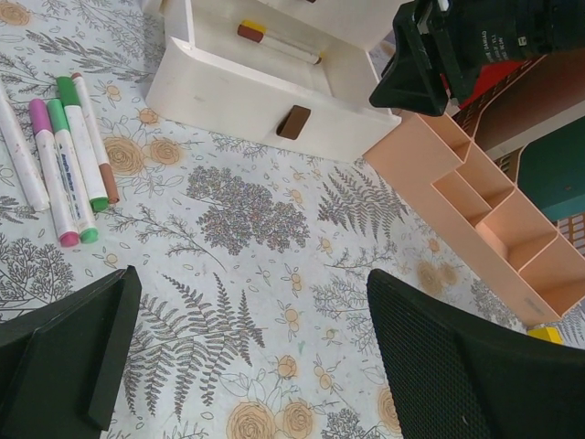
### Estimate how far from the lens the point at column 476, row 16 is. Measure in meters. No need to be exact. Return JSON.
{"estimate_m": 0.30}

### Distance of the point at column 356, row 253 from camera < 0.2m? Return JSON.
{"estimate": false}

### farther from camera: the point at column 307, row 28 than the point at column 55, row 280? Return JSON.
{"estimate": true}

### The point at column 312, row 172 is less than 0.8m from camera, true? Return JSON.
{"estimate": true}

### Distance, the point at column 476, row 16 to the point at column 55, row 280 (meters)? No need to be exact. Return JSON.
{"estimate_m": 0.35}

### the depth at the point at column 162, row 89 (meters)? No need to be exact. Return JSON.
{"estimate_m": 0.34}

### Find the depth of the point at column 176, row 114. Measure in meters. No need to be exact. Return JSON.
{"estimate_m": 0.36}

